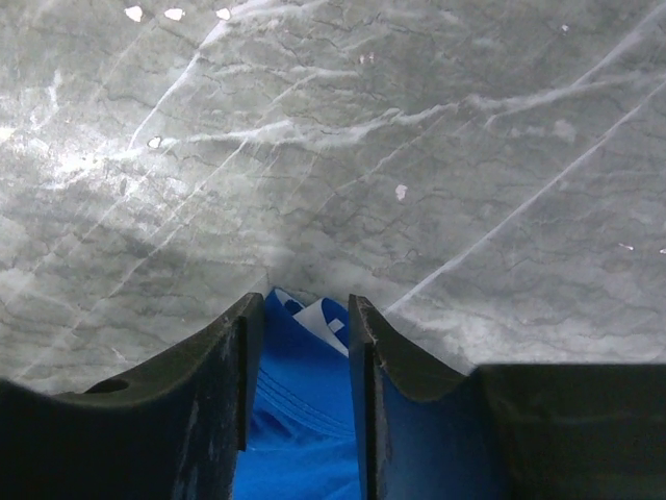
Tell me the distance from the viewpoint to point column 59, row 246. 15.1 cm
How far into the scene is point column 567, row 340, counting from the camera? 18.3 cm
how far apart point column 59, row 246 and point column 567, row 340 19.4 cm
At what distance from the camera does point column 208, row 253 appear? 15.5 cm
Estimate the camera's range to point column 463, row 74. 13.4 cm
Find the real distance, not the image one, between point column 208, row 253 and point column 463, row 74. 10.0 cm
